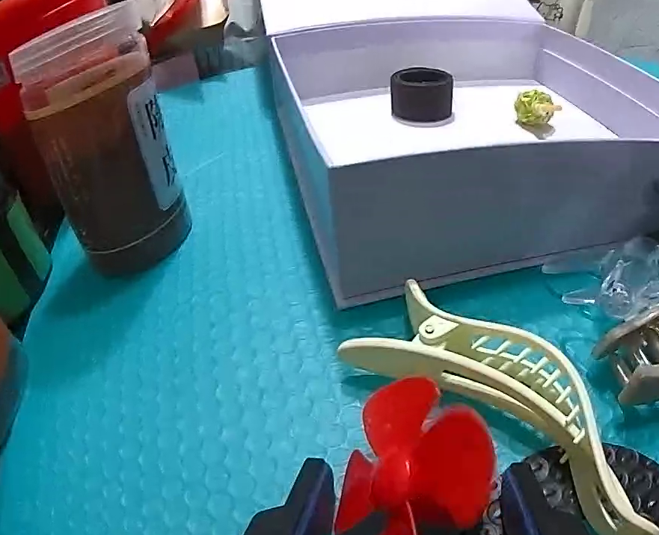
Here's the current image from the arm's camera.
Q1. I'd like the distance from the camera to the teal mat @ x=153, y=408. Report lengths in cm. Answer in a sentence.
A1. That's 14.7cm.

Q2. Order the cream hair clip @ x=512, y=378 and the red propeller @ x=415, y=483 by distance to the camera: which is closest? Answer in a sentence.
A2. The red propeller is closer to the camera.

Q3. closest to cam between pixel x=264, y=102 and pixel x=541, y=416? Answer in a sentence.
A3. Pixel x=541, y=416 is closer.

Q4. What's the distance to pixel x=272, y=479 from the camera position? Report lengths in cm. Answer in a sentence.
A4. Pixel x=272, y=479 sits about 12.3cm away.

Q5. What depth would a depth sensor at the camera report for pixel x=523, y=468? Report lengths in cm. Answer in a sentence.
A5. Pixel x=523, y=468 sits about 9.4cm away.

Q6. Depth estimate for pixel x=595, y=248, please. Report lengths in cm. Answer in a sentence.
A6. The camera is 17.7cm from pixel x=595, y=248.

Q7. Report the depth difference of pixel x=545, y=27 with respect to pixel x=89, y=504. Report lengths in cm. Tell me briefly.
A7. Roughly 19.2cm farther from the camera.

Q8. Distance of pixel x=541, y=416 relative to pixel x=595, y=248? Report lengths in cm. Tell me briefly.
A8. Best guess: 10.0cm.

